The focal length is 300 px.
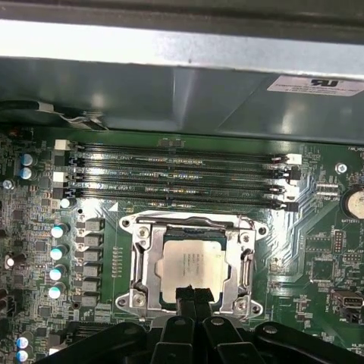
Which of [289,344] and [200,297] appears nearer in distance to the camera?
[289,344]

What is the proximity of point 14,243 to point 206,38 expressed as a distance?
0.20 m

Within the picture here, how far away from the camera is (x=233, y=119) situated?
162mm

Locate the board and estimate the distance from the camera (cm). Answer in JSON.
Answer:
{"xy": [312, 251], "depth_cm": 21.3}

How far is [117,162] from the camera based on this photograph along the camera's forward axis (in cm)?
20.6

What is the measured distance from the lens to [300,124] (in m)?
0.16

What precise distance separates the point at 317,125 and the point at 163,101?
0.08 m

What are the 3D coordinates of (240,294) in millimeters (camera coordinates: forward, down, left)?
(208, 78, -40)

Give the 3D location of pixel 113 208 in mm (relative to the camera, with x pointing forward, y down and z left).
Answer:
(208, 18, 48)

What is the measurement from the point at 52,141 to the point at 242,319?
18.2cm

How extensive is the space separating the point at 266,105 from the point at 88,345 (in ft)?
0.37

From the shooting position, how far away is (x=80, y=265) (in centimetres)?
20.8

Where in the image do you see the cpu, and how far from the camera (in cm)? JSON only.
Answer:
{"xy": [191, 262], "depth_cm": 20.2}

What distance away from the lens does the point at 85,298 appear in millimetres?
202

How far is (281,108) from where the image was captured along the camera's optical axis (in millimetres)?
131

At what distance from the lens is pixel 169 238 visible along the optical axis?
0.20 metres

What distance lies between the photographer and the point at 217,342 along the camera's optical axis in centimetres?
9.9

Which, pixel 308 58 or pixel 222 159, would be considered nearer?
pixel 308 58
